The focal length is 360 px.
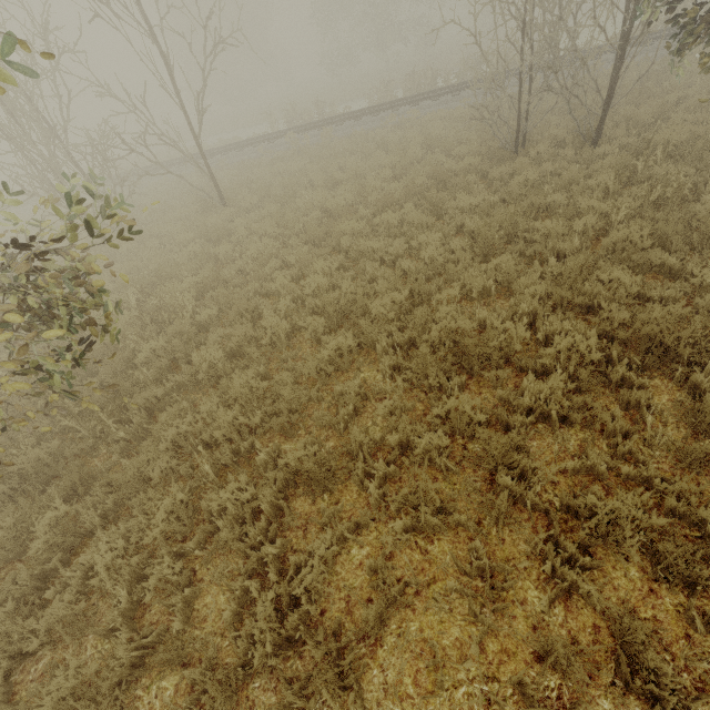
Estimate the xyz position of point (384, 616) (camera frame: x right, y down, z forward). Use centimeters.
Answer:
(25, 224, 304)

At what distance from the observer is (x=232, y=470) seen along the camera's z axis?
484 centimetres

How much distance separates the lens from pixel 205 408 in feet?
17.2

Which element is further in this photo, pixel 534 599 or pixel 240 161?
pixel 240 161

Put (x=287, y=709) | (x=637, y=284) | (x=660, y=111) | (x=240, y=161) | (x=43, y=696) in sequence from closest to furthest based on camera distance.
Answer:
(x=287, y=709)
(x=43, y=696)
(x=637, y=284)
(x=660, y=111)
(x=240, y=161)

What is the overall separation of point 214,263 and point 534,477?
9.41 m

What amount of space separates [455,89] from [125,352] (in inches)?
755

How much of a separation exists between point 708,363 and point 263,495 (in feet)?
17.8

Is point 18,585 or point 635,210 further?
point 635,210

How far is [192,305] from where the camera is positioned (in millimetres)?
7910

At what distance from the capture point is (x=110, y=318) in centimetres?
396

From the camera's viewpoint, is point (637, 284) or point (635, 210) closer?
point (637, 284)

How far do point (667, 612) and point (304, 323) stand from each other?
18.0 feet

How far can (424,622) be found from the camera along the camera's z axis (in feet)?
10.3

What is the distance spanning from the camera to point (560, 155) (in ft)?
32.7

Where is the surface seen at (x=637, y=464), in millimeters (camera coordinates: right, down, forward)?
(2937, 1137, 3693)

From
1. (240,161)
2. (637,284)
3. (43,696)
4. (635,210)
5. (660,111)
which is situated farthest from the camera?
(240,161)

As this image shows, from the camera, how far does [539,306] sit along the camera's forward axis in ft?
18.1

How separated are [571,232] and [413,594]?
6.74 meters

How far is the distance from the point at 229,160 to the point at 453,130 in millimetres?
12831

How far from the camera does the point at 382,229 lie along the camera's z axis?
848cm

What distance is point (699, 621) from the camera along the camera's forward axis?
2541 mm
